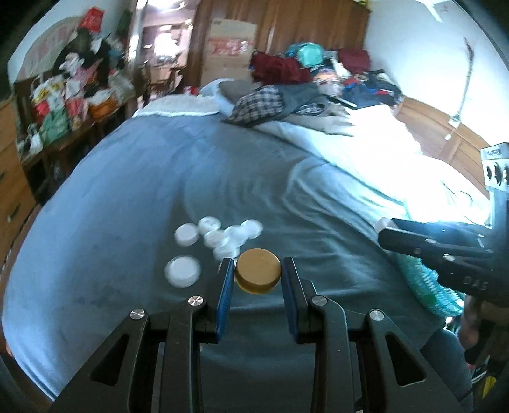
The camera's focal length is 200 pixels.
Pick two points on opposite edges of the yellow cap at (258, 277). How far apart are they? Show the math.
Real span ≈ 3.0 cm
Opposite edges: (258, 248), (258, 294)
Apparent span = 294 − 248 = 46 px
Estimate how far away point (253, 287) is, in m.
0.114
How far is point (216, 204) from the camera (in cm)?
34.4
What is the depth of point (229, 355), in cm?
15.6
